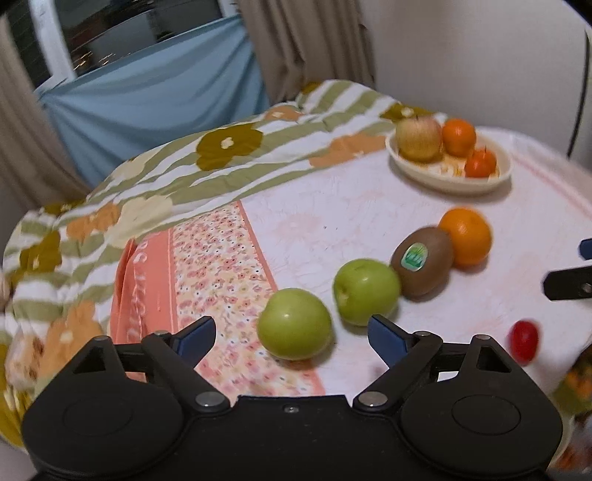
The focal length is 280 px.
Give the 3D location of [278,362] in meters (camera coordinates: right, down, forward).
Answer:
(-0.011, 0.085, 0.213)

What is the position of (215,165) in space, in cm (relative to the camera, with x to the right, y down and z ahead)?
(-25.7, -30.9, 87.7)

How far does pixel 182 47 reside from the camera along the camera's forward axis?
1028 millimetres

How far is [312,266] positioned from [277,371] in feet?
0.368

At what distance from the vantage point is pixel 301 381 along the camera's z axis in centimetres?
19.8

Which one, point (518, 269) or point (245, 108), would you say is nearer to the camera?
point (518, 269)

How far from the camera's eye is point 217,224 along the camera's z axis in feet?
1.184

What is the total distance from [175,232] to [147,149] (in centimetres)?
123.0

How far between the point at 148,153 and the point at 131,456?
1.269m

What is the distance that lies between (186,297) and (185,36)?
1.440 meters

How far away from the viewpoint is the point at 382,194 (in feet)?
1.093

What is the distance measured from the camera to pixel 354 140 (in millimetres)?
814

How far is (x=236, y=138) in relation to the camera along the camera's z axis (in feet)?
2.993

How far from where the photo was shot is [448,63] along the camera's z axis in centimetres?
81.6

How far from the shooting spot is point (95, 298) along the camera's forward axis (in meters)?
0.606

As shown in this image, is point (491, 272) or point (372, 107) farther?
point (372, 107)

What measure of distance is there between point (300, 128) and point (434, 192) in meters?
0.670

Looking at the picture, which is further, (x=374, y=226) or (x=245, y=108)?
(x=245, y=108)

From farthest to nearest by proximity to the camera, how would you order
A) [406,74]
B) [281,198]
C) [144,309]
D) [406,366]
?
[406,74], [281,198], [144,309], [406,366]

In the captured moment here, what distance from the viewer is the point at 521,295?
192 mm

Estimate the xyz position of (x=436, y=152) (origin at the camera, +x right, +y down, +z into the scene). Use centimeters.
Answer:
(21.2, -15.2, 34.3)

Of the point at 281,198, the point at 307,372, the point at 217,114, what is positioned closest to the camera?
the point at 307,372

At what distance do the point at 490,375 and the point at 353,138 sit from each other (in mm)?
880
